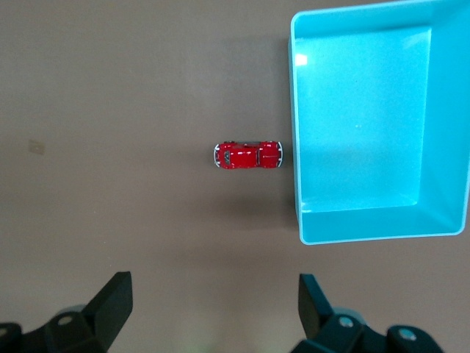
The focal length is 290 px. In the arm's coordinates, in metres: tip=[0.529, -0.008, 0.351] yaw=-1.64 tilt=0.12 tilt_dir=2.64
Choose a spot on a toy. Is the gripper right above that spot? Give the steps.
Toy: pixel (249, 154)
Where the gripper would land: (238, 166)
Gap right in the picture ≈ 0.018 m
Gap up in the picture ≈ 0.027 m
Picture right, in the arm's axes = (cos(yaw), sin(yaw)) = (cos(-1.64), sin(-1.64)) = (-0.069, -0.998)
Picture up, in the arm's axes = (-sin(yaw), cos(yaw)) = (0.998, -0.069)
Move = gap right × picture right + gap up × picture up = 0.018 × (-0.069, -0.998) + 0.027 × (0.998, -0.069) = (0.026, -0.020) m
New position = tip + move = (0.529, -0.008) + (0.026, -0.020) = (0.555, -0.028) m
Length of the move = √(0.026² + (-0.020)²) = 0.033 m
Lined up (within 0.02 m)? 0.033 ≥ 0.02, so no
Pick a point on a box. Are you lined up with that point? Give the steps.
Box: pixel (360, 132)
Where the gripper would land: (238, 166)
Gap right in the picture ≈ 0.206 m
Gap up in the picture ≈ 0.059 m
Picture right, in the arm's axes = (cos(yaw), sin(yaw)) = (cos(-1.64), sin(-1.64)) = (-0.069, -0.998)
Picture up, in the arm's axes = (-sin(yaw), cos(yaw)) = (0.998, -0.069)
Move = gap right × picture right + gap up × picture up = 0.206 × (-0.069, -0.998) + 0.059 × (0.998, -0.069) = (0.045, -0.210) m
New position = tip + move = (0.529, -0.008) + (0.045, -0.210) = (0.574, -0.218) m
Length of the move = √(0.045² + (-0.210)²) = 0.215 m
Lined up (within 0.02 m)? 0.215 ≥ 0.02, so no
